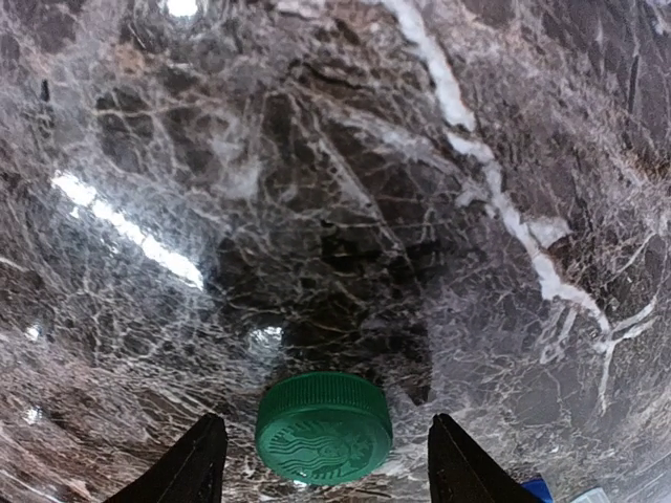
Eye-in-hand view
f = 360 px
how far away is the spot at (230, 101) from the green cap at (324, 427)
Round it. Reply in plain English.
8cm or so.
dist the spot at (314, 186) to the spot at (278, 415)? Round it. Reply in plain English.
I get 6cm.
the spot at (558, 433) or the spot at (555, 212) nearer to camera
Reply in plain English.
Should be the spot at (555, 212).
